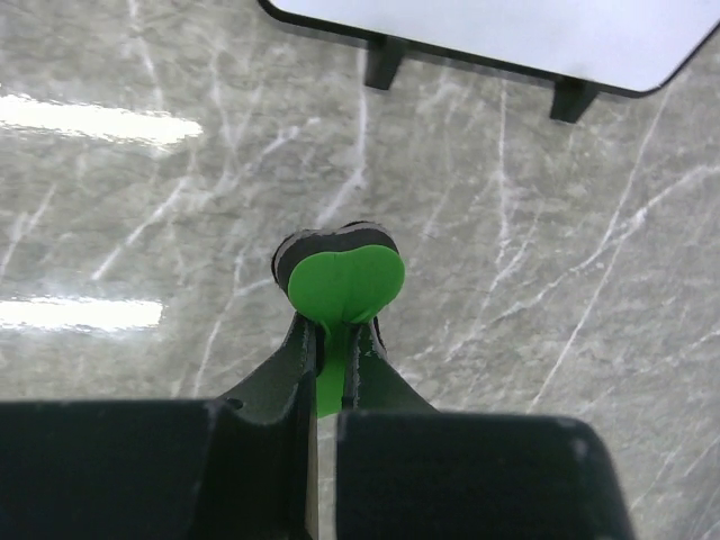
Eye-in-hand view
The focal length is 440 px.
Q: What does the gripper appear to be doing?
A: It appears to be gripping a green and black object above a marbled surface.
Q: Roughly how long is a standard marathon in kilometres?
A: About 42 kilometres
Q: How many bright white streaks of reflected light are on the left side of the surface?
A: There are two bright streaks of reflected light.
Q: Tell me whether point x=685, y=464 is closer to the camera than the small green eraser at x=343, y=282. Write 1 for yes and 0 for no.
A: 0
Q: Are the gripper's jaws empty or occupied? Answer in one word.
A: Occupied
